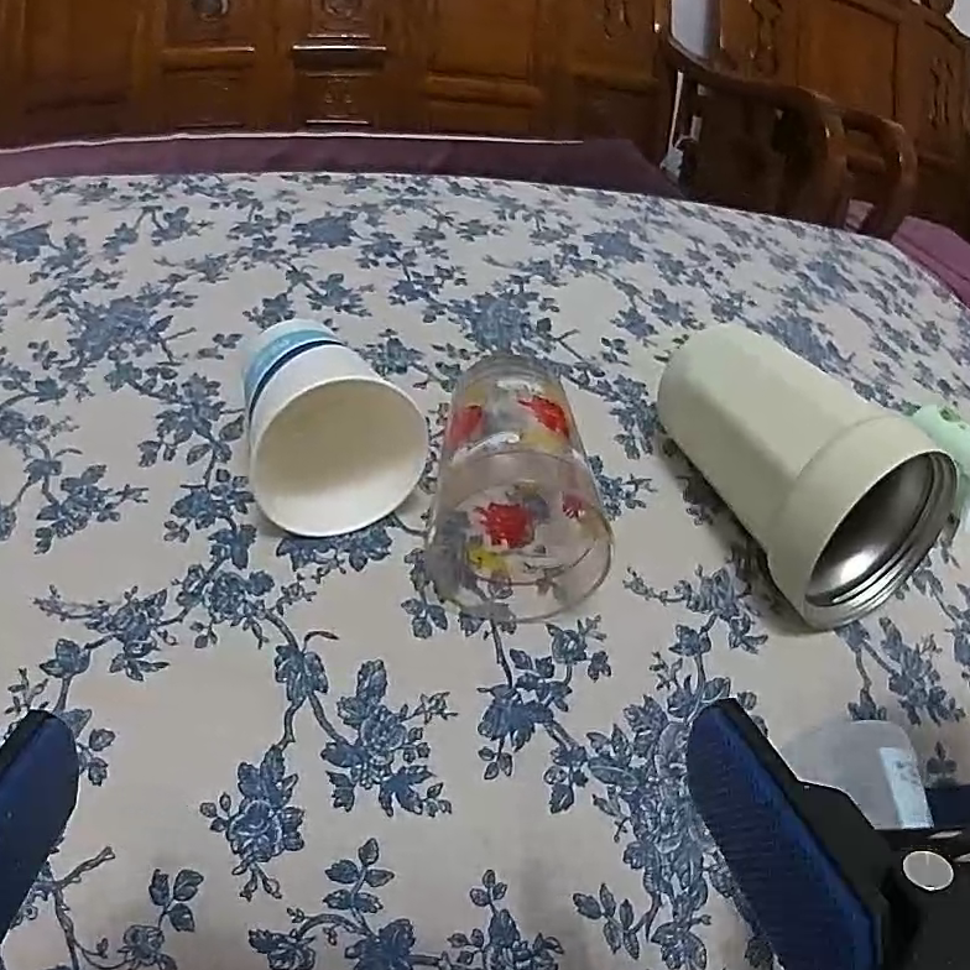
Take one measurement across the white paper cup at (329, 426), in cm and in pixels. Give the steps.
Physical span ≈ 6.8 cm
Edge pixels: (248, 431), (426, 422)
Apparent span = sqrt((426 - 248)^2 + (431 - 422)^2) = 178 px
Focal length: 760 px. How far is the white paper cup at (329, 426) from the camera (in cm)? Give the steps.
Depth = focal length * physical span / apparent span = 760 * 6.8 / 178 = 29.0 cm
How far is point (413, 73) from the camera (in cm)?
116.5
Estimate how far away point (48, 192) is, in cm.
60.6
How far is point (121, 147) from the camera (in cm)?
107.8
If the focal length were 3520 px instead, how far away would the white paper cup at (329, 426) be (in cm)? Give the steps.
Depth = focal length * physical span / apparent span = 3520 * 6.8 / 178 = 134.5 cm
